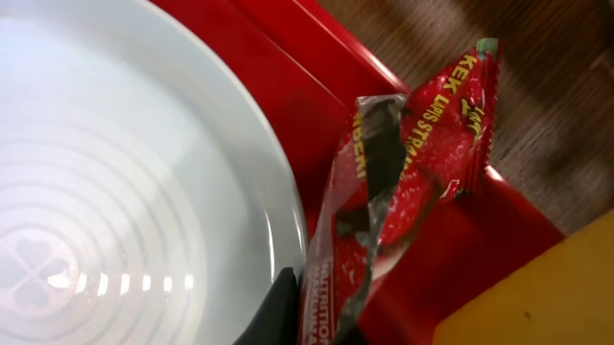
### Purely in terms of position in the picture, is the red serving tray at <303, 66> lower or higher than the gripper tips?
higher

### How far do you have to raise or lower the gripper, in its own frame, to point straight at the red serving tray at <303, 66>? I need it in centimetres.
up 5.7 cm

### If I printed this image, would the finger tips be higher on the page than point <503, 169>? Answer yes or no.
no

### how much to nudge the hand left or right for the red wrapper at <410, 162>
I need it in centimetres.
right 2.0 cm

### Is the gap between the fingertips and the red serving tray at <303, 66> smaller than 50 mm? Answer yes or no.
no

